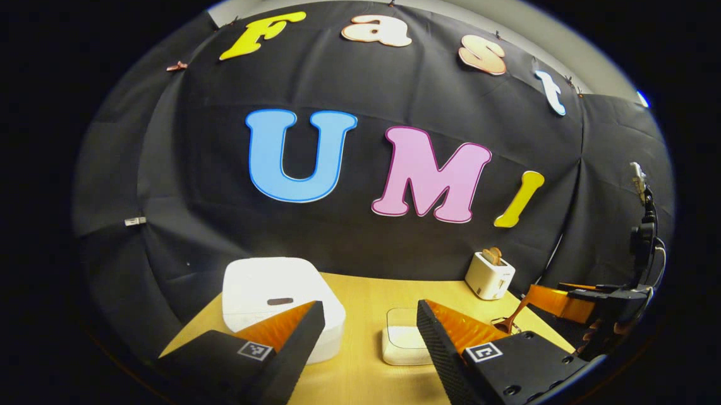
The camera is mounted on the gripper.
depth of the surface at (260, 206)
A rough figure will do.
0.60 meters
What's the distance from my viewpoint to the surface at (373, 173)? A rough figure will do.
0.58 meters
Please tell me the depth of the surface at (423, 296) as seen from the camera. A rough figure will do.
0.66 meters
How far apart are the surface at (437, 290) and the surface at (373, 173) in real space, point to point? A rough figure will do.
0.58 meters
Taking the surface at (380, 362) as the closer one, how much farther is the surface at (483, 178)? A rough figure will do.
0.24 meters
I need to know: is the surface at (437, 290) over 0.3 meters from the camera? True or false?
true
Along the viewing direction, how far away is the surface at (443, 335)? A rough figure will do.
0.08 meters
Tell me how far it is between the surface at (483, 178) and the surface at (380, 362). A rough figure will do.
0.68 meters
